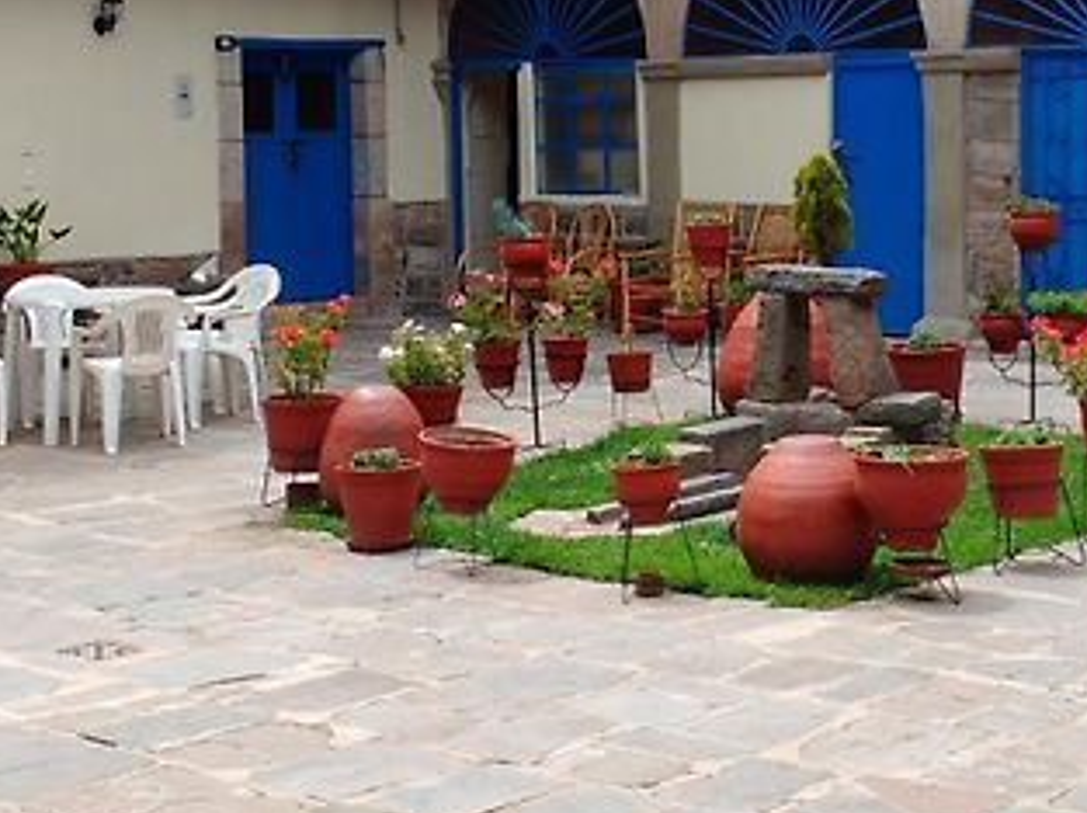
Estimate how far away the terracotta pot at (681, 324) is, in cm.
1096.1
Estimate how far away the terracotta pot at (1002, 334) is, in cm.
1068.0
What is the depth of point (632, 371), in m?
9.922
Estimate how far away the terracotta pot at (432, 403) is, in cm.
839.8
